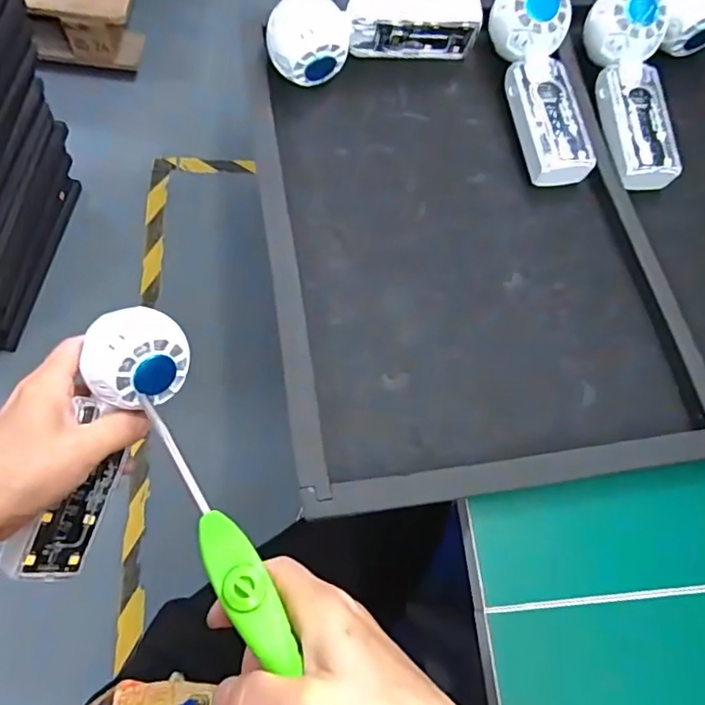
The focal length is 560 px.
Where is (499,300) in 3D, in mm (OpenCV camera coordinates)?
(107, -38, 406)

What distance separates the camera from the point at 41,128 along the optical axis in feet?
3.714

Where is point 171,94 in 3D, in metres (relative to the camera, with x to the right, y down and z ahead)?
(-0.482, -0.688, 1.482)

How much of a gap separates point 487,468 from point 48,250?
3.924 feet

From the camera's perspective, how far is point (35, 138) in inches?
43.91

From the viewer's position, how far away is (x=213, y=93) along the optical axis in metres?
1.550

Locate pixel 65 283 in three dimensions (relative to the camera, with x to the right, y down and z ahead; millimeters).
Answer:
(-651, -157, 1265)

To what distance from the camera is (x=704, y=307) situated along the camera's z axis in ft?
1.358

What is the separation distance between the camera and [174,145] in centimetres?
141.7

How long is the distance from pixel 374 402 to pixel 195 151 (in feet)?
4.153

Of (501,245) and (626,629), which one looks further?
(626,629)

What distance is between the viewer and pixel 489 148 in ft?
1.534

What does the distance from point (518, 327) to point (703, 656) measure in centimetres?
30.3

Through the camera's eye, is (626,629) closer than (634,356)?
No

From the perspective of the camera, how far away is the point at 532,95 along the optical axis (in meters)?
0.455

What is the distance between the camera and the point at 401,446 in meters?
0.359

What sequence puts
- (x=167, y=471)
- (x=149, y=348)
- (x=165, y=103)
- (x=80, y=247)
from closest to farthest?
(x=149, y=348) → (x=167, y=471) → (x=80, y=247) → (x=165, y=103)

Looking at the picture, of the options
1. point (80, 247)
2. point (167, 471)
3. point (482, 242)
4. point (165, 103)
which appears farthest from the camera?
point (165, 103)

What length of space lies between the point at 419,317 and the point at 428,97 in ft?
0.703

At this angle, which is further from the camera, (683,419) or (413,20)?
(413,20)

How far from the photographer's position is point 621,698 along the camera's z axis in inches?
18.60

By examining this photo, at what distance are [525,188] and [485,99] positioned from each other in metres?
0.094

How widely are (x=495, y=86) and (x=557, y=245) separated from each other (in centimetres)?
16.2
